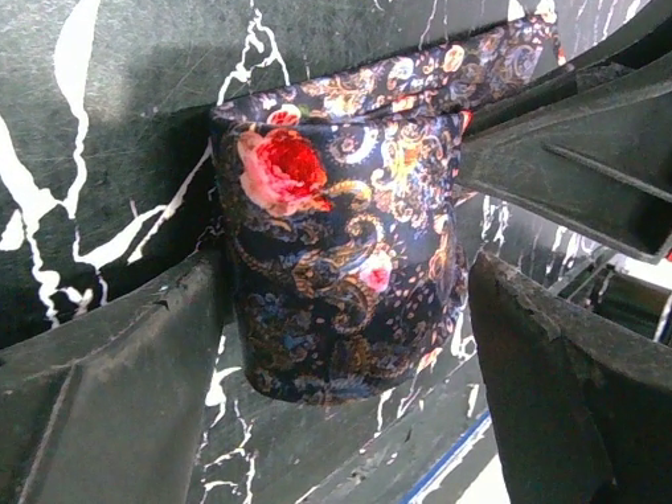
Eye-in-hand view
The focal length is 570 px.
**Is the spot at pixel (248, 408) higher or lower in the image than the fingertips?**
In the image, the spot at pixel (248, 408) appears lower than the fingertips.

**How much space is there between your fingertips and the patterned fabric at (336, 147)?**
Close to 43mm.

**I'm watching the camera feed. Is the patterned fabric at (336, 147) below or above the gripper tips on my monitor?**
In the picture, the patterned fabric at (336, 147) is above the gripper tips.

